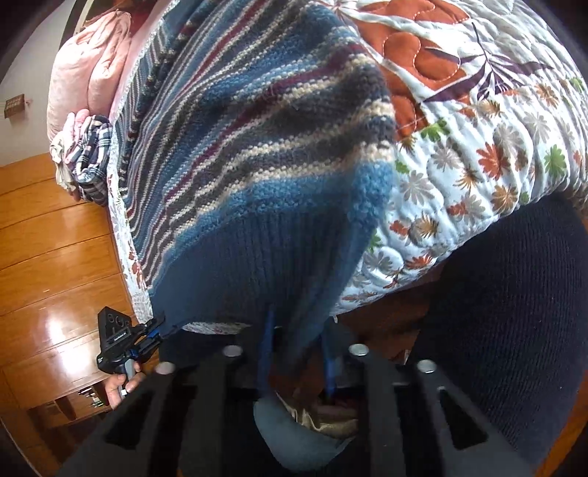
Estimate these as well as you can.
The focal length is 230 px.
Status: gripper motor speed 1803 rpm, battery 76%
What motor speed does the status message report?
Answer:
The reported gripper motor speed is 1803 rpm.
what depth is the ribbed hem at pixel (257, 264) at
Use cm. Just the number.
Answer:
14.6
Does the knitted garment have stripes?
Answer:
Yes, it does.
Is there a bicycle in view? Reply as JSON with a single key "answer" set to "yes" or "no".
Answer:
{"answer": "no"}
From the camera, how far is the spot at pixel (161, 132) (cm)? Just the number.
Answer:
20.1
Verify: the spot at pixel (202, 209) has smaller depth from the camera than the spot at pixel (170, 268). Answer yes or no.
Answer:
Yes
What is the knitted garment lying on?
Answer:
It is lying on a quilted cover with a leaf and flower print.
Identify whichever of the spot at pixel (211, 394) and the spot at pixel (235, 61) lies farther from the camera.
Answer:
spot at pixel (235, 61)
